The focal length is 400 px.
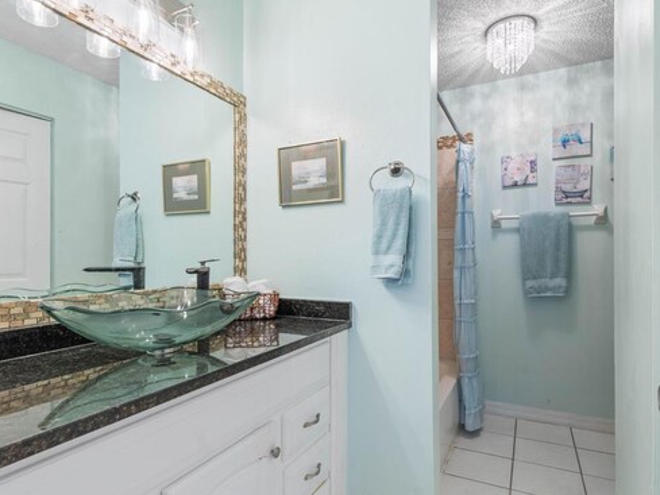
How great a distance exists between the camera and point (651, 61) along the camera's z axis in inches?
49.0

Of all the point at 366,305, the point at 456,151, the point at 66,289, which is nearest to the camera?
the point at 66,289

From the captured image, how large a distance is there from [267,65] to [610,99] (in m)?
2.32

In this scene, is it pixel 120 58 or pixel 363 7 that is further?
pixel 363 7

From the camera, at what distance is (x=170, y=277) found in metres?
1.58

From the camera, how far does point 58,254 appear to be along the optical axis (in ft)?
3.86

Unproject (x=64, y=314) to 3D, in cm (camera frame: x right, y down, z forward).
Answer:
(-60, 15, 88)

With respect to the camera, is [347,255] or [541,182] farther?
[541,182]

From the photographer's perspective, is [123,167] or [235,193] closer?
[123,167]

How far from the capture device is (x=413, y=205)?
1592 millimetres

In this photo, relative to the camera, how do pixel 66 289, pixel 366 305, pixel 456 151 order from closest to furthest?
pixel 66 289
pixel 366 305
pixel 456 151

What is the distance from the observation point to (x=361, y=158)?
1.68 meters

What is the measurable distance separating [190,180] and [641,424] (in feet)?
6.25

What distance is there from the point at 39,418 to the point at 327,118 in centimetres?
147

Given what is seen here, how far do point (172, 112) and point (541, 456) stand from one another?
268 centimetres

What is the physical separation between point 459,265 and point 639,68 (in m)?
1.39

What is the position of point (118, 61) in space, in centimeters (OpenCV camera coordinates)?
(-74, -65, 138)

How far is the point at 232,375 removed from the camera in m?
1.00

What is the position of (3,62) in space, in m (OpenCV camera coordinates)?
(-0.87, -0.49, 1.04)

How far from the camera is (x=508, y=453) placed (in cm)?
236

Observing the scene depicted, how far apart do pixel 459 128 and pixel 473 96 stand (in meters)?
0.25

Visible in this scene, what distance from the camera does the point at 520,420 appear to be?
287 centimetres

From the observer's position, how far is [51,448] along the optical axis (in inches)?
24.3
